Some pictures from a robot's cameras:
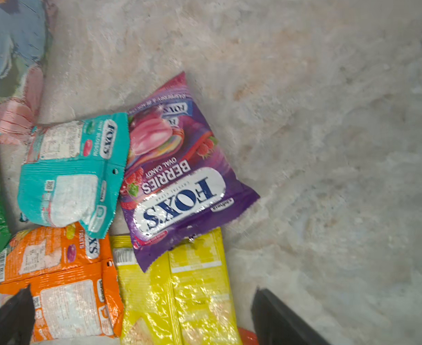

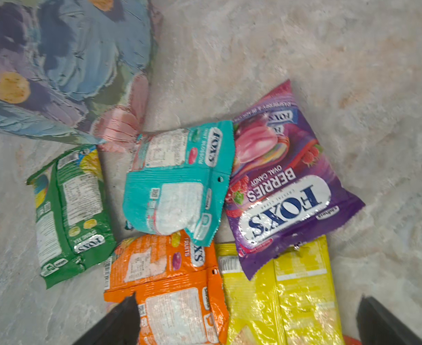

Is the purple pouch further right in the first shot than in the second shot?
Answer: no
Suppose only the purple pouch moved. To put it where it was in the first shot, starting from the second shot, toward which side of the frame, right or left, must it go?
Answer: left
